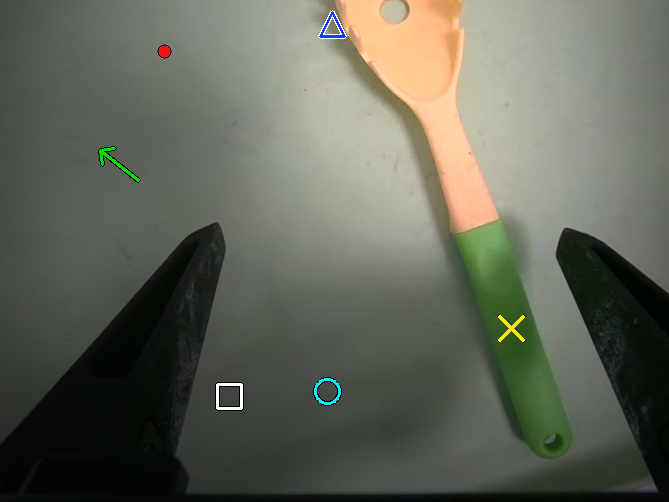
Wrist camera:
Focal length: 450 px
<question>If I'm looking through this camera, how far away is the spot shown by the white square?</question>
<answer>Approximately 15.5 centimetres</answer>
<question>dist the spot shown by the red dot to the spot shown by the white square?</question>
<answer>Approximately 12.1 centimetres</answer>
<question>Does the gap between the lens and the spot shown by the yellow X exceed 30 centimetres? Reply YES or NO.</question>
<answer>NO</answer>
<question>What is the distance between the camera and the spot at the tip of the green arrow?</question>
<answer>Approximately 15.9 centimetres</answer>
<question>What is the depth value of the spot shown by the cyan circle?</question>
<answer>Approximately 15.2 centimetres</answer>
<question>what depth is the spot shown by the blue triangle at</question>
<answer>Approximately 15.1 centimetres</answer>
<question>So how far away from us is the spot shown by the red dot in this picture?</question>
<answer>Approximately 15.7 centimetres</answer>
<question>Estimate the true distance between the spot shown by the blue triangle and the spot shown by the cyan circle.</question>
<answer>Approximately 12.3 centimetres</answer>
